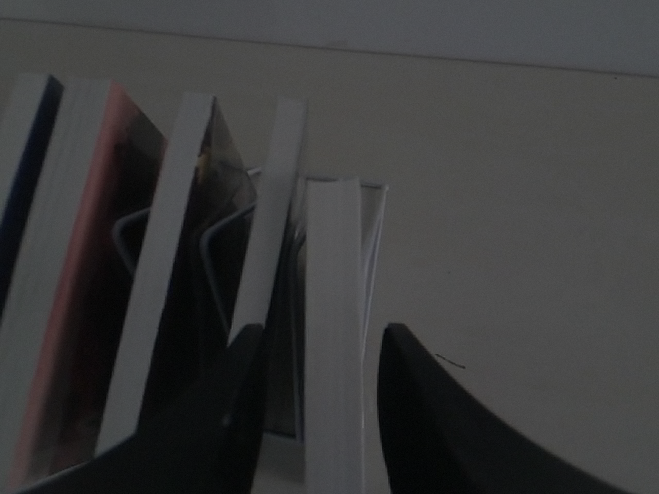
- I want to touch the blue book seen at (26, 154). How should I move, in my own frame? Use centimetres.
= left: 11.1 / up: 3.0 / forward: 8.8
